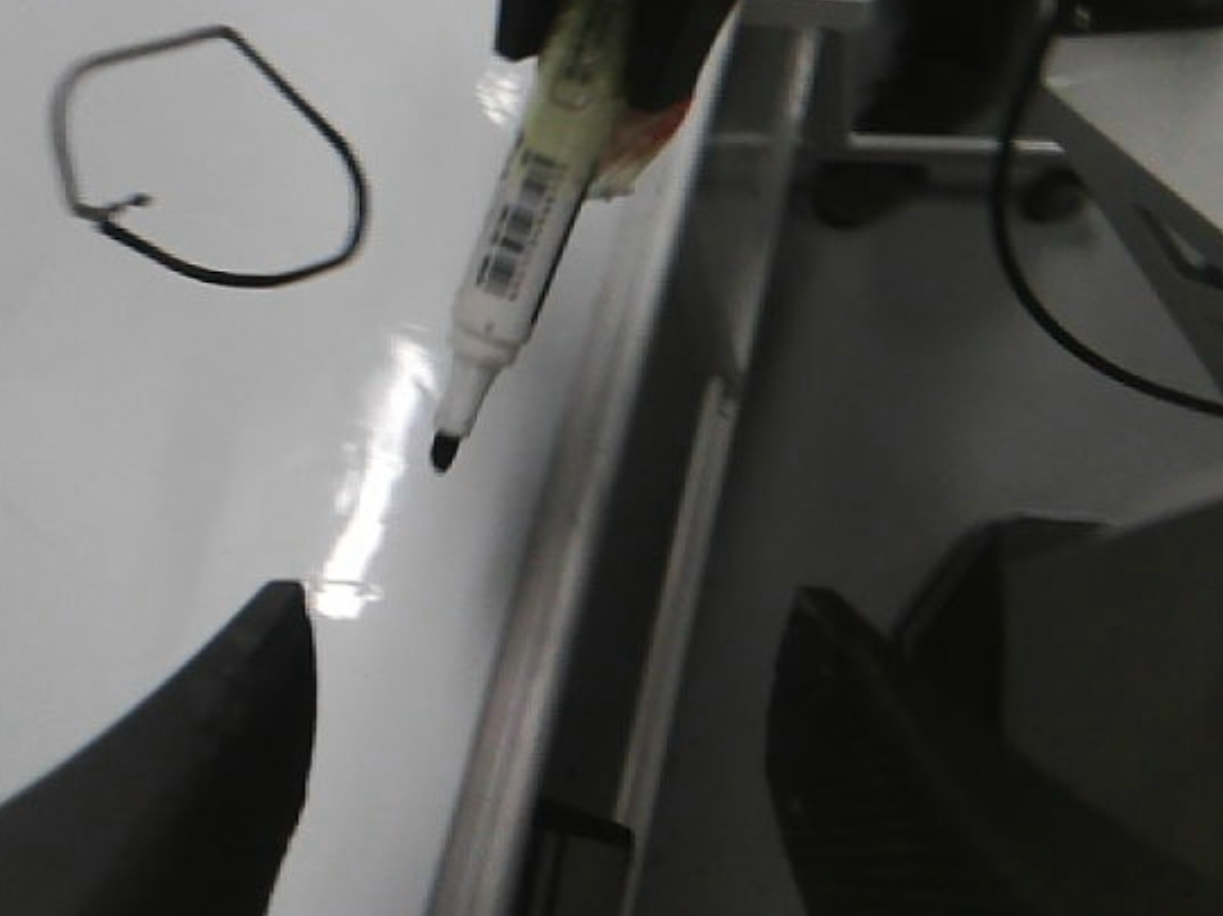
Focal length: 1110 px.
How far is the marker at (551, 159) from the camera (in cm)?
18.1
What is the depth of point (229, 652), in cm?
9.3
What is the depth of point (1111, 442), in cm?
122.0
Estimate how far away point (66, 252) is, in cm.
27.0
